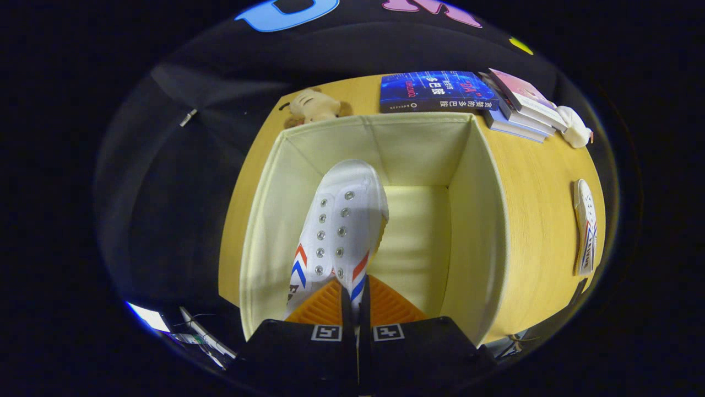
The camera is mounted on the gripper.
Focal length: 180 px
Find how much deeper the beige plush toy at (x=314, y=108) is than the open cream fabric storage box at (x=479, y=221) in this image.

21.2 cm

